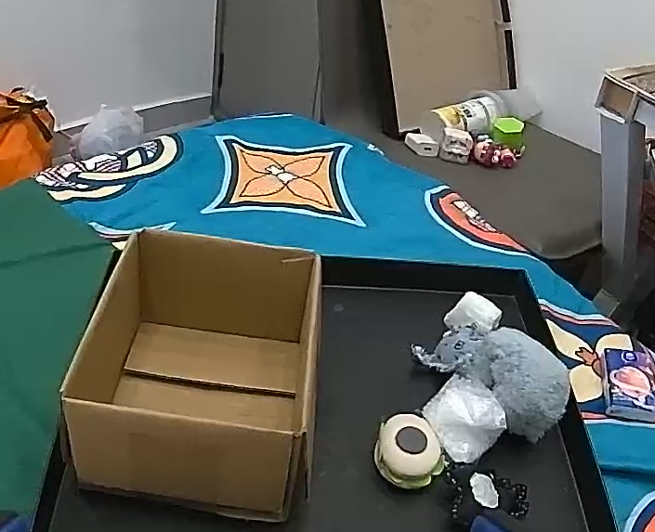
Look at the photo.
distance from camera to the spot at pixel 131,450: 40.3 centimetres
the spot at pixel 262,207 depth value: 79.5 centimetres
depth at the spot at pixel 417,524: 46.7 centimetres
the spot at pixel 534,358 z-depth: 51.9 centimetres
